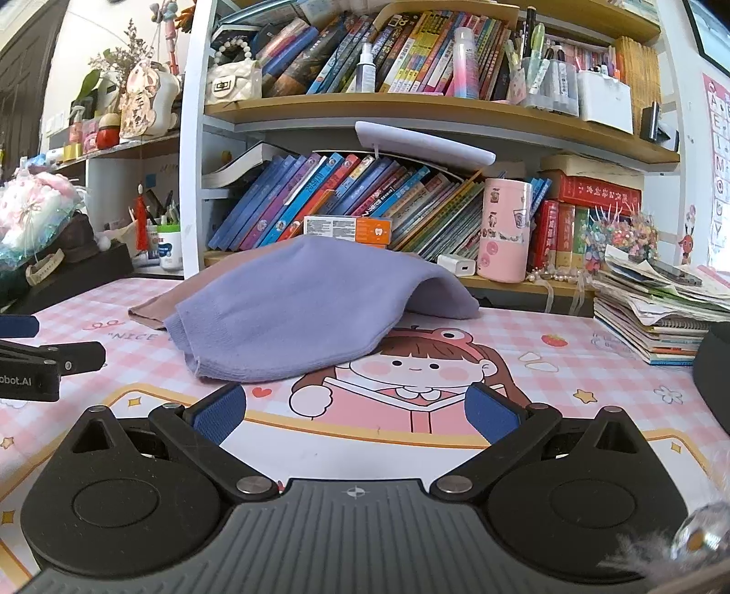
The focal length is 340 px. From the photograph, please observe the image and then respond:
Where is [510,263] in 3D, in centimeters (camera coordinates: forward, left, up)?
(49.1, -24.7, 6.4)

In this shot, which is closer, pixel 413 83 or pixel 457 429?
pixel 457 429

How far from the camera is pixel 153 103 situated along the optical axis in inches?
19.19

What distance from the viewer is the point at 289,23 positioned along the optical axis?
1.560 ft

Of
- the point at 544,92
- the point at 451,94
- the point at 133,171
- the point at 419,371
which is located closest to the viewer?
the point at 419,371

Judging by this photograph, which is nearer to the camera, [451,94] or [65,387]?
[65,387]

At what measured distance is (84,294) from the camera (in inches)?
19.70

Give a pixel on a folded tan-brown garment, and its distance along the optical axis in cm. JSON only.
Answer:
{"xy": [151, 311], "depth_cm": 40.9}

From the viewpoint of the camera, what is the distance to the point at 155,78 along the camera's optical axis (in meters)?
0.468

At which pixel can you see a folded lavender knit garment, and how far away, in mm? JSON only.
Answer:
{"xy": [301, 311], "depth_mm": 360}

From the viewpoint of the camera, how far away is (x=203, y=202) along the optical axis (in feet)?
1.896

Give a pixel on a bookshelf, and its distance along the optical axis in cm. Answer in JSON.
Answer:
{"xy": [365, 206], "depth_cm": 58.3}

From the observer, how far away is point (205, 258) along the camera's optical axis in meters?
0.601

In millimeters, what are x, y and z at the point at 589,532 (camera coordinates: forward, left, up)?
(35, -38, -37)

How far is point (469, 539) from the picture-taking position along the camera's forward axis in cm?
4.0

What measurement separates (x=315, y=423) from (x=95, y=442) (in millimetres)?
184

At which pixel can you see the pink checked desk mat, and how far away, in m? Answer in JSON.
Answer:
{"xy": [570, 361], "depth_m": 0.329}

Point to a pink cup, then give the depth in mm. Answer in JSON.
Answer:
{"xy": [504, 229], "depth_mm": 478}

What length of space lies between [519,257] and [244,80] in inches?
21.88

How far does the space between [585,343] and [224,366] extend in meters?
0.433

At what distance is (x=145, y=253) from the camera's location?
0.721 metres

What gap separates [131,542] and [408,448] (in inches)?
7.84
